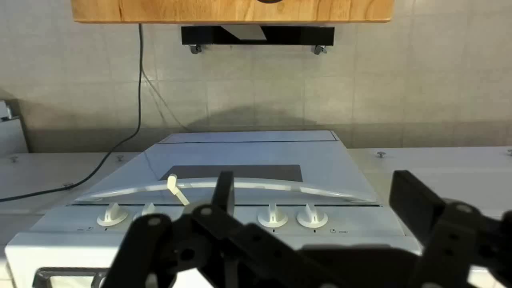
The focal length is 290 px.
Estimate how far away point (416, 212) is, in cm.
13.4
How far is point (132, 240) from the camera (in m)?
0.098
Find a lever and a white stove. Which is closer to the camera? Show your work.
Lever: at (177, 191), depth ≈ 62.2 cm
White stove: at (256, 153), depth ≈ 100.3 cm
Comparison: 62.2 < 100.3
Answer: lever
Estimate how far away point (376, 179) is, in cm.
91.2
